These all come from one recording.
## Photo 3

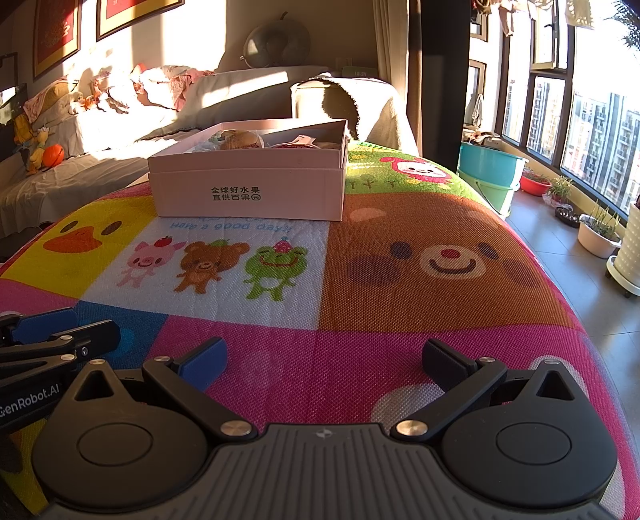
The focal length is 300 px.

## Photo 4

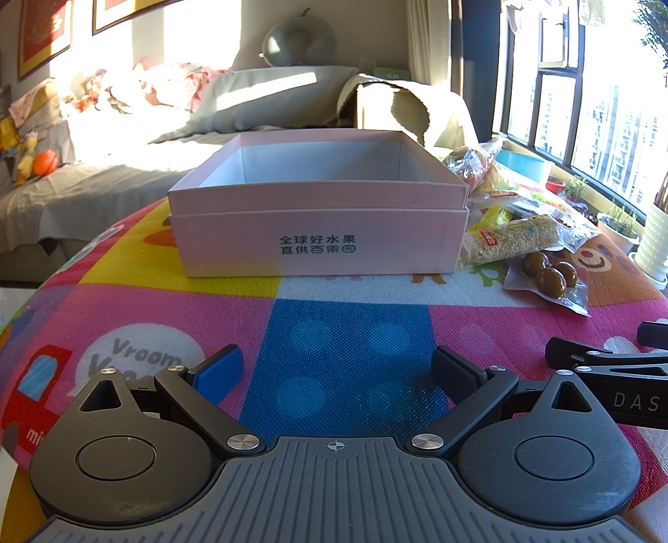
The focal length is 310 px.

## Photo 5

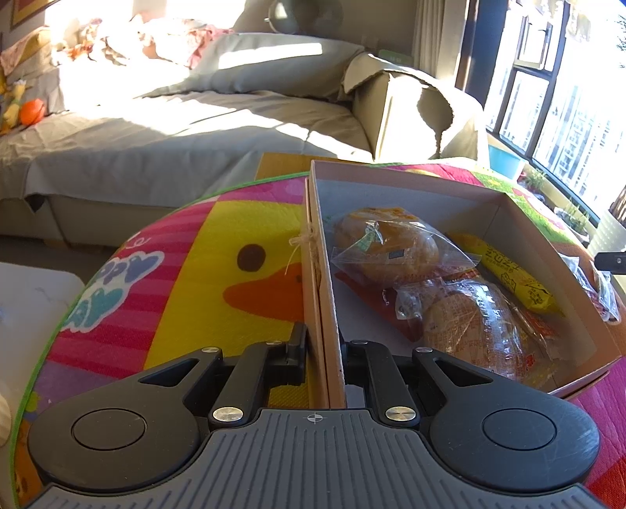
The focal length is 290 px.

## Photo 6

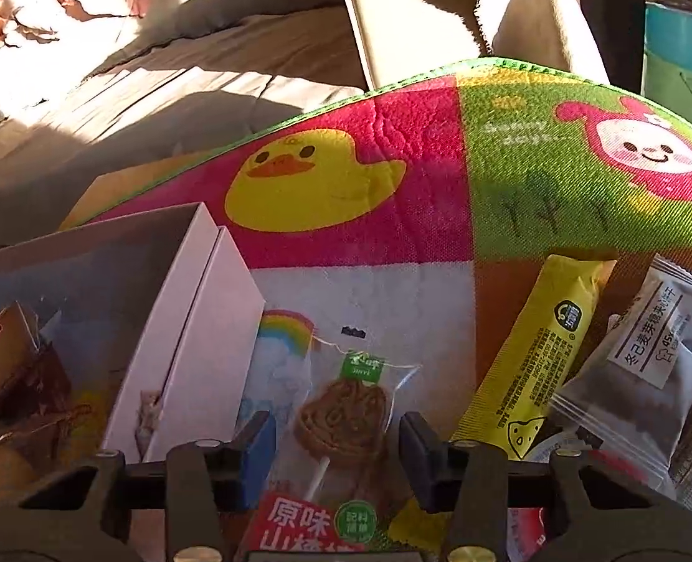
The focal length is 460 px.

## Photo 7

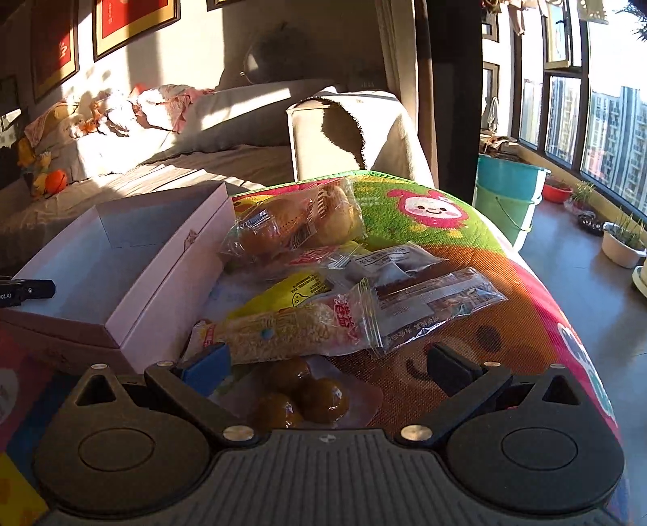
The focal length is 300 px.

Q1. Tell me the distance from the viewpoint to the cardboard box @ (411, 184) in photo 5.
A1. ~22.8 centimetres

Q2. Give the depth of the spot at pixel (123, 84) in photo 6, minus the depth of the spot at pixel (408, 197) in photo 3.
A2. 61.6 centimetres

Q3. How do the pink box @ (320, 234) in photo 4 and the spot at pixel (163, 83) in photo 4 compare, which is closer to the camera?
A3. the pink box @ (320, 234) in photo 4

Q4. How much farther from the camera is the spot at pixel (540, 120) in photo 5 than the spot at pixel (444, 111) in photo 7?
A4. 104.1 centimetres

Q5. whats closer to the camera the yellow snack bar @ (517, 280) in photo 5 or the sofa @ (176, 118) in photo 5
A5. the yellow snack bar

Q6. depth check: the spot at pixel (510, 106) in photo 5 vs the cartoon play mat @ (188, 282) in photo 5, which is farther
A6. the spot at pixel (510, 106) in photo 5

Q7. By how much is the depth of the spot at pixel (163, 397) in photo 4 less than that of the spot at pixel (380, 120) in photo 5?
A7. 56.9 centimetres

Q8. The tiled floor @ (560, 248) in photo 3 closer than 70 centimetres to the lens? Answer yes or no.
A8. no

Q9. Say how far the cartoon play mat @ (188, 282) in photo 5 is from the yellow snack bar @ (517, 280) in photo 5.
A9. ~25.5 centimetres

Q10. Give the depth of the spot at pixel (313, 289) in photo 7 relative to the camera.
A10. ~21.4 centimetres

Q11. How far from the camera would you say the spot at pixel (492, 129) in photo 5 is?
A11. ~288.2 centimetres

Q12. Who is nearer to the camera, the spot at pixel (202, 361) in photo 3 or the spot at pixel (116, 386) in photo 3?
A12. the spot at pixel (116, 386) in photo 3

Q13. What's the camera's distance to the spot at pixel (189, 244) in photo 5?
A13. ~23.4 centimetres

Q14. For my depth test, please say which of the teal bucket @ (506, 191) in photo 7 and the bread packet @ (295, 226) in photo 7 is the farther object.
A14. the teal bucket

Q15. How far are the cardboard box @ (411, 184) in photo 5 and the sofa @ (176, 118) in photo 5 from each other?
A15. ~81.3 centimetres

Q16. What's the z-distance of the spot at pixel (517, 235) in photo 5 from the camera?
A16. ~21.7 centimetres

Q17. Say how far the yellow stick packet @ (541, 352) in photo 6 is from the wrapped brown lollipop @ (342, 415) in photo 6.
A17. ~8.1 centimetres

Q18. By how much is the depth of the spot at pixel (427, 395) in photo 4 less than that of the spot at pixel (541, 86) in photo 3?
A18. 189.6 centimetres

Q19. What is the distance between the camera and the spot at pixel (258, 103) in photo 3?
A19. ~115.8 centimetres

